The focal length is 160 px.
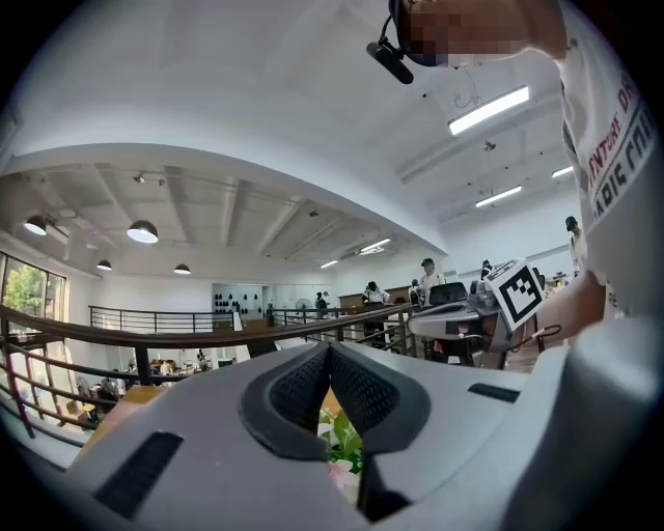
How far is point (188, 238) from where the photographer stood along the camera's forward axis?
4.51m

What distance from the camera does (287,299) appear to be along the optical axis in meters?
6.43

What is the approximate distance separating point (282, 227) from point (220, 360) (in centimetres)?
575.0

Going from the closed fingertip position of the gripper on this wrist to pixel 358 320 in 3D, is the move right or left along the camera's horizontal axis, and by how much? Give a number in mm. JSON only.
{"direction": "right", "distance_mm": 241}

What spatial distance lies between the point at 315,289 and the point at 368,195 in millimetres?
5090

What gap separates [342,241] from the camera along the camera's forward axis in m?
6.04

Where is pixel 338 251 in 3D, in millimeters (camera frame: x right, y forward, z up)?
(382, 6425, 566)

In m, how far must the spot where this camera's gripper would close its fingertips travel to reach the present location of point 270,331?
0.90

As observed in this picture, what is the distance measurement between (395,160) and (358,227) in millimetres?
2641

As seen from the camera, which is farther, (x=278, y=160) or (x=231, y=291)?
(x=231, y=291)

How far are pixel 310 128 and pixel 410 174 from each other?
226.3 cm

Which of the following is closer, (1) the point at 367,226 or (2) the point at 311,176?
(2) the point at 311,176

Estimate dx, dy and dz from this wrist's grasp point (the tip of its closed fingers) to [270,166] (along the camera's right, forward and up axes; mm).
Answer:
(-478, 969, 839)

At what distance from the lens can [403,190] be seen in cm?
287.7

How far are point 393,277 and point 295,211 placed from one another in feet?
13.86

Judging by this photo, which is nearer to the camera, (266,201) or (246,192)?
(246,192)

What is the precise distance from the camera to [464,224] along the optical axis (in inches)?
151.91

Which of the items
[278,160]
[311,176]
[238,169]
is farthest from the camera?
[311,176]

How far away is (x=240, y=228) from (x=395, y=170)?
483.0cm

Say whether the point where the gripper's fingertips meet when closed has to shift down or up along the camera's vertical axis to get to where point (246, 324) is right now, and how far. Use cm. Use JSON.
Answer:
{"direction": "down", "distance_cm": 266.4}

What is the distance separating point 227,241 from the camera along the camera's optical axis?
5.32m

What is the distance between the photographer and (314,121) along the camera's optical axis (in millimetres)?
1690

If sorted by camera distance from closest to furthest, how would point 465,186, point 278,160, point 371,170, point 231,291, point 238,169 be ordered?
point 238,169
point 278,160
point 371,170
point 465,186
point 231,291

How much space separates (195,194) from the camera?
288.3 cm

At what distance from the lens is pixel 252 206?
12.459ft

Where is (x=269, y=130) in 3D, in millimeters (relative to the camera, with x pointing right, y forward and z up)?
(-586, 1186, 1318)

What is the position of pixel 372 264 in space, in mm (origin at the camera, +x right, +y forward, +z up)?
(1773, 6238, 6)
